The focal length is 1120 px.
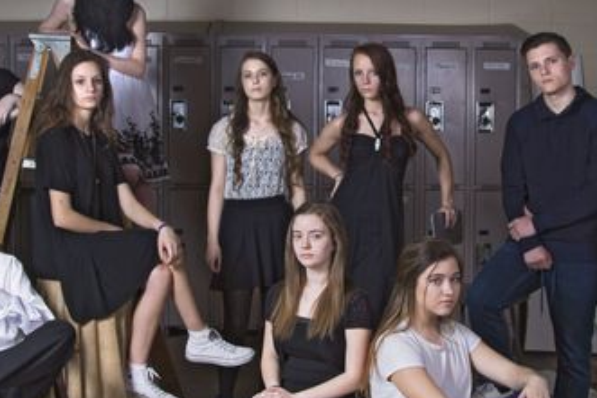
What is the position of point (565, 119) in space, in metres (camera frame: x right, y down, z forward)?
(0.95, -0.28, 4.04)

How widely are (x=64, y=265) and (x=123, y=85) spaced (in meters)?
0.95

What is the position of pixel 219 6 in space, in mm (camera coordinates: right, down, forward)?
(-472, -1142, 6661)

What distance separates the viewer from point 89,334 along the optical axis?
12.1ft

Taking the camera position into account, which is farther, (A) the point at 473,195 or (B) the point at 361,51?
(A) the point at 473,195

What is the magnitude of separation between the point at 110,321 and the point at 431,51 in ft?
10.4

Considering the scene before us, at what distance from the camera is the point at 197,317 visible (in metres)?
3.85

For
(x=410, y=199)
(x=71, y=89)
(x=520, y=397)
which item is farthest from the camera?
(x=410, y=199)

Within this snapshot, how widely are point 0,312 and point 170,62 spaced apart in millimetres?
3190

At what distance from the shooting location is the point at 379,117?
14.2ft

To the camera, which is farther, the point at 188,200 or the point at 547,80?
the point at 188,200

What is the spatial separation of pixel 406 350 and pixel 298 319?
1.34 feet

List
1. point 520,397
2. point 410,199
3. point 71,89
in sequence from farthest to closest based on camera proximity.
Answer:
point 410,199 → point 71,89 → point 520,397

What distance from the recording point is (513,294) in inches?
162

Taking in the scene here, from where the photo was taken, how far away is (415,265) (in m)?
3.09

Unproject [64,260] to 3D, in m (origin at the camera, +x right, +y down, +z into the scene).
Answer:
(-0.78, 0.20, 3.68)

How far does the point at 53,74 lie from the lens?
12.9 ft

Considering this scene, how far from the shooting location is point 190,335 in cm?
390

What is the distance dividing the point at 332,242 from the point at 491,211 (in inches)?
124

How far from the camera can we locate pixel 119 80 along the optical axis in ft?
14.3

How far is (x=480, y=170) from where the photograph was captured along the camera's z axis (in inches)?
248

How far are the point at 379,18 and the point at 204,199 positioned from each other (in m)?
1.51

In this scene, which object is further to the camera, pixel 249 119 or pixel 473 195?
pixel 473 195
